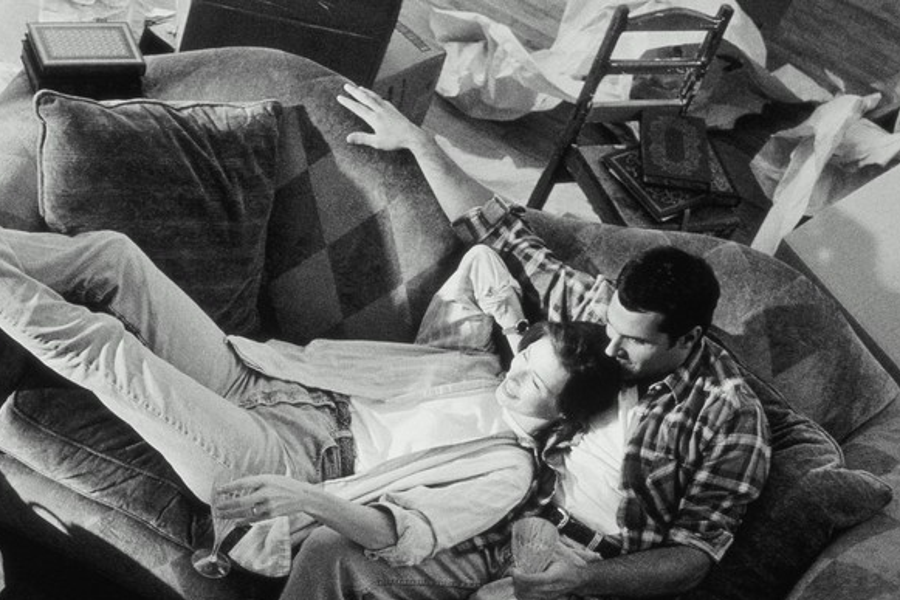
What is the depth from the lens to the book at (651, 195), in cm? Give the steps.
Edge pixels: (603, 158), (690, 217)
Real size across the line of sight ≈ 25.1 cm
Size in pixels = √((690 − 603)² + (217 − 158)²) = 105 px
Focal length ≈ 1330 px
Distance = focal length × real size / size in pixels = 1330 × 25.1 / 105 = 317.9 cm
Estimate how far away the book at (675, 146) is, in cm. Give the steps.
Edge pixels: (675, 111), (676, 188)
Real size across the line of sight ≈ 18.7 cm
Size in pixels = √((676 − 675)² + (188 − 111)²) = 77 px
Distance = focal length × real size / size in pixels = 1330 × 18.7 / 77 = 323.0 cm
